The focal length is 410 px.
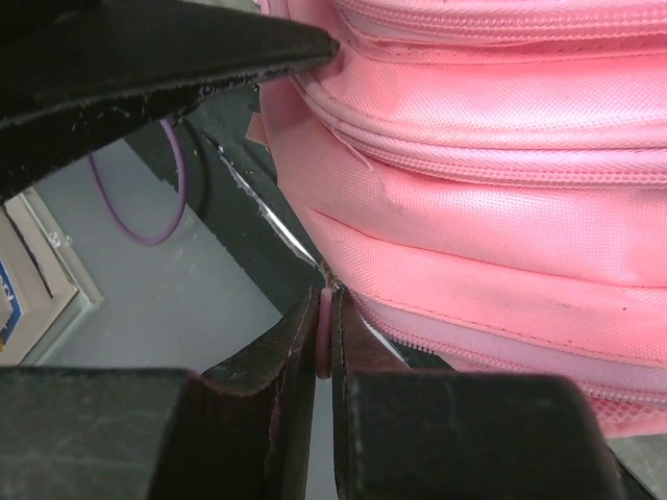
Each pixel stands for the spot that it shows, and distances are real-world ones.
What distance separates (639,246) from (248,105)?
0.304 meters

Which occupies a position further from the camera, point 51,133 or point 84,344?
point 84,344

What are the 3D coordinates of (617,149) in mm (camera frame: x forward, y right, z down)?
(88, 60, -21)

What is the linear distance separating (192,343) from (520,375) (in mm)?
388

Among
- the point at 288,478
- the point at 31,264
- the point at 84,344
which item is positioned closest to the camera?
the point at 288,478

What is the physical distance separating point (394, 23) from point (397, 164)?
3.4 cm

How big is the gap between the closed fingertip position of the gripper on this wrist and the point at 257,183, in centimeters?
21.1

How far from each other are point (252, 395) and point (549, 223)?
0.277 feet

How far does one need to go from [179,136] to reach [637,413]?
1.196 ft

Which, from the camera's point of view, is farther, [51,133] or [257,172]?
[257,172]

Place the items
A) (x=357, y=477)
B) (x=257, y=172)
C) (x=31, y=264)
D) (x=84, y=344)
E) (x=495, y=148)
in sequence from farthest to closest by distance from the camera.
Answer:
(x=84, y=344) > (x=31, y=264) > (x=257, y=172) > (x=495, y=148) > (x=357, y=477)

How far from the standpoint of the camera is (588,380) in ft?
0.361

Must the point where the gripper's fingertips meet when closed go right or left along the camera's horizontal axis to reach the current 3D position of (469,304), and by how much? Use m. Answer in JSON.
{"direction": "right", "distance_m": 0.041}

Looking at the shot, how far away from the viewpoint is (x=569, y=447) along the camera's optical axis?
0.030 m

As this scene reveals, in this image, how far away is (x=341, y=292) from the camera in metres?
0.137

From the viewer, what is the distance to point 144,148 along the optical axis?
14.84 inches

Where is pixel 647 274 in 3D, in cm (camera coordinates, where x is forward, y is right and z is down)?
(9.7, 7.3, 0.6)

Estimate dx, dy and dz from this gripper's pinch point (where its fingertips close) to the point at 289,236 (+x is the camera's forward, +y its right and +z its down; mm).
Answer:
(181, -37, -27)

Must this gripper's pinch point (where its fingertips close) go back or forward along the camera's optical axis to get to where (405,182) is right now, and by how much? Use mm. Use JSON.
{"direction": "back", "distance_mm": 39}

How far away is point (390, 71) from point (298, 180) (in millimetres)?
44

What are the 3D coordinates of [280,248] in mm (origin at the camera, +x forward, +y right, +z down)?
(334, -50, 0)

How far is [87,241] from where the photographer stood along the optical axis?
1.375ft

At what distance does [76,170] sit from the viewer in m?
0.414

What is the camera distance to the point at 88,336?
1.423 feet

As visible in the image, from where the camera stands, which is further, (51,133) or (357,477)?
(51,133)

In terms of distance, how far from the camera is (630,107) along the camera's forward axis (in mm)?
86

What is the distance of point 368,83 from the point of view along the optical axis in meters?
0.110
